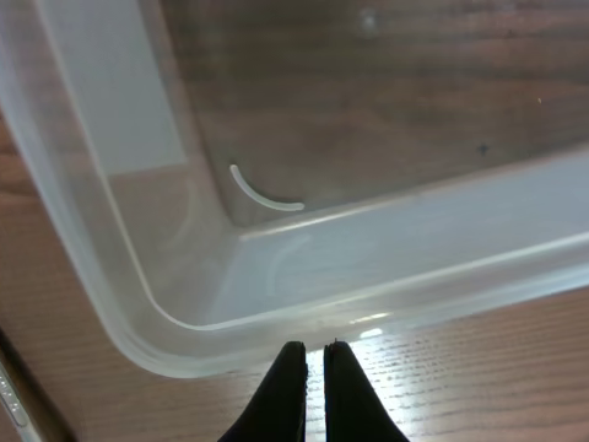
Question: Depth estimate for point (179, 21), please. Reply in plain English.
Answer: Depth: 7.0 in.

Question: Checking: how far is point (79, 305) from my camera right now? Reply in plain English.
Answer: Depth: 8.0 in.

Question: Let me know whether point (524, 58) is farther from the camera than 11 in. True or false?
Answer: false

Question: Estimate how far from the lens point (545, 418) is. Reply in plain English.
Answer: Roughly 8.3 in from the viewpoint.

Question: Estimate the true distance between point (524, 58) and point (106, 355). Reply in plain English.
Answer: ~9.9 in

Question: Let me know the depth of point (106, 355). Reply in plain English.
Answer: That's 8.2 in.

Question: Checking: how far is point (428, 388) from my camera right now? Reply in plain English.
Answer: 8.2 in.

